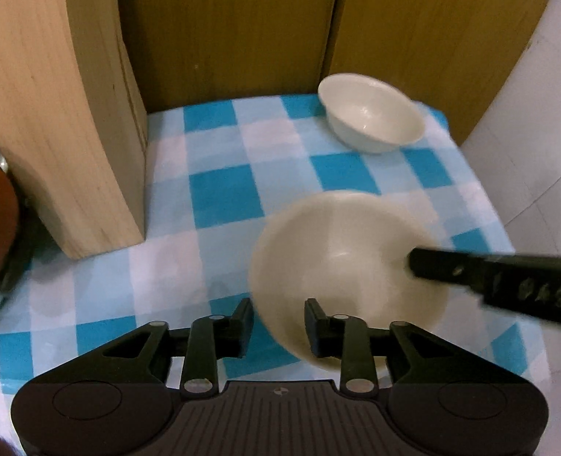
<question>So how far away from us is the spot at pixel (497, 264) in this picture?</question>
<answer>Close to 8.1 cm.</answer>
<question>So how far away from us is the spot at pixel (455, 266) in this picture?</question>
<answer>Close to 11.8 cm.</answer>
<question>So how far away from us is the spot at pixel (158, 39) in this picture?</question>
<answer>Close to 19.7 cm.</answer>
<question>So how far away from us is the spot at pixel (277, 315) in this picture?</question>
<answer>Close to 13.5 cm.</answer>
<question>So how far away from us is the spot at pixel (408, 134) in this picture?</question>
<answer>Close to 24.9 cm.</answer>
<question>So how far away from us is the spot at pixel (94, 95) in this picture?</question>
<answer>Close to 11.2 cm.</answer>
